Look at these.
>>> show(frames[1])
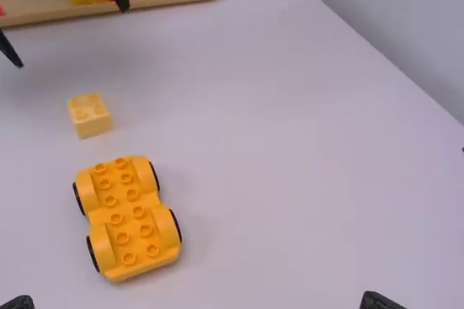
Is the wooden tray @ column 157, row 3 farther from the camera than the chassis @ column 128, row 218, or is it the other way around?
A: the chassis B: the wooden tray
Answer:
B
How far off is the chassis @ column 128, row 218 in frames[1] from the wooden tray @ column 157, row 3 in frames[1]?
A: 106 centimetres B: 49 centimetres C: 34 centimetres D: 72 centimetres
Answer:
C
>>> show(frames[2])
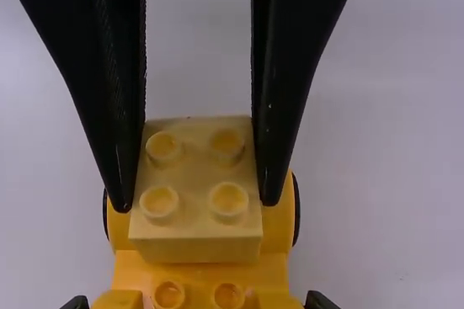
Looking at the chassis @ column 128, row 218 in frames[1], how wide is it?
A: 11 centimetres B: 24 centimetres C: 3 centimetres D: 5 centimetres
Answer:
D
